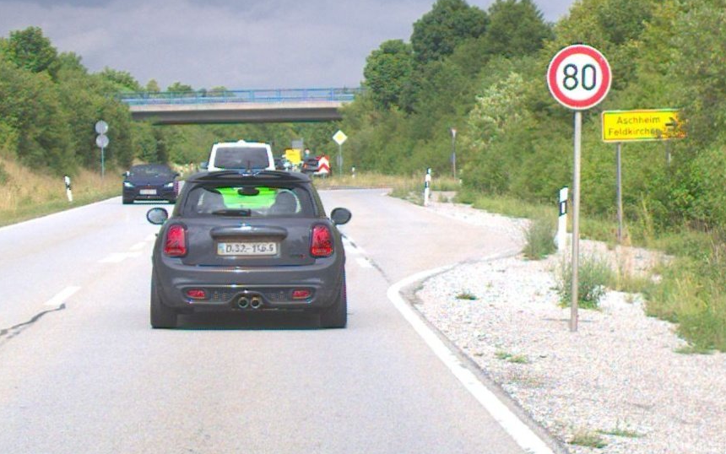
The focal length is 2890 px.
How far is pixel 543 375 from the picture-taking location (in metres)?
21.2

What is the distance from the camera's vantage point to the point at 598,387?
803 inches

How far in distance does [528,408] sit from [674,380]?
404cm

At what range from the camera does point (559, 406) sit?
18410 mm

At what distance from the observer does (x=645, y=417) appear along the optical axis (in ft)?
60.0

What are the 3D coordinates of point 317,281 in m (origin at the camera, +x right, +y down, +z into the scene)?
(-0.38, 0.45, 24.22)

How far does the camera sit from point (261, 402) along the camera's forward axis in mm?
18081

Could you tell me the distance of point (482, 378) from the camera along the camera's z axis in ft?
65.4

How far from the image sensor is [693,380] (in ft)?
70.9

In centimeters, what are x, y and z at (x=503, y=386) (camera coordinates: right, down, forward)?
(92, 105, 1907)

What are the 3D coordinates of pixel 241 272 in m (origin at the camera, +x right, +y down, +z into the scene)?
(-1.02, 0.38, 24.25)

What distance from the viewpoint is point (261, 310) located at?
79.7 feet

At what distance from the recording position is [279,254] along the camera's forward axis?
2439 centimetres
